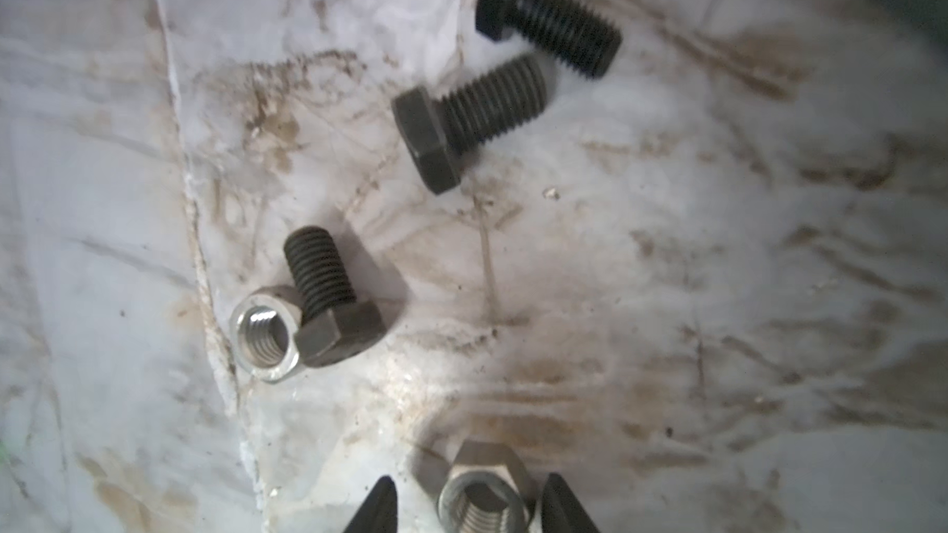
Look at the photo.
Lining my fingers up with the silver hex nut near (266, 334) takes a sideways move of 6 centimetres left.
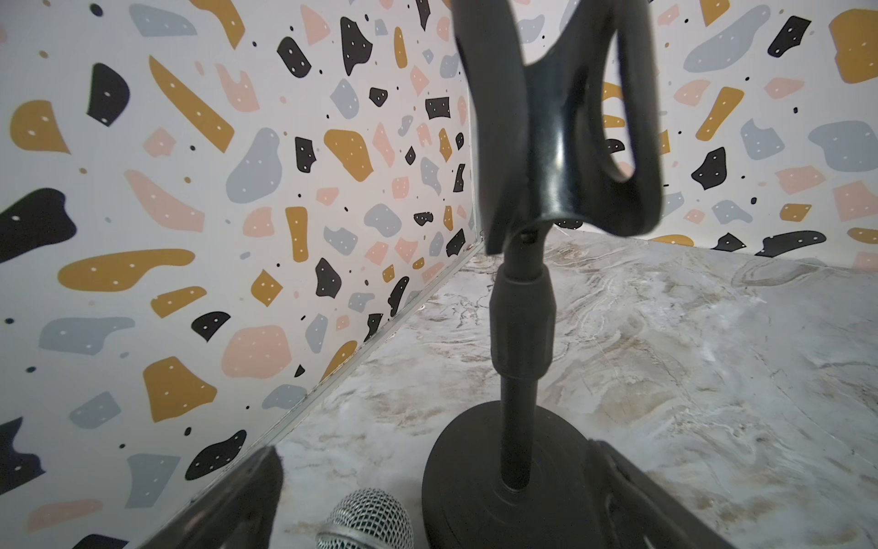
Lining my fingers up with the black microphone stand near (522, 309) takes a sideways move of 3 centimetres right.
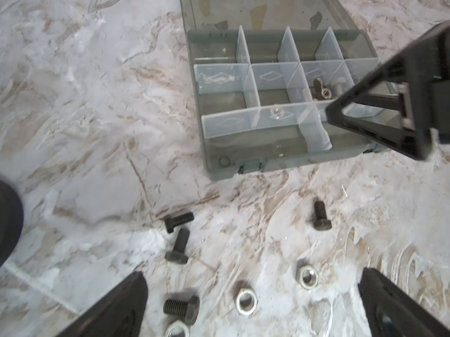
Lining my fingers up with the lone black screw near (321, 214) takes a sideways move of 9 centimetres right.
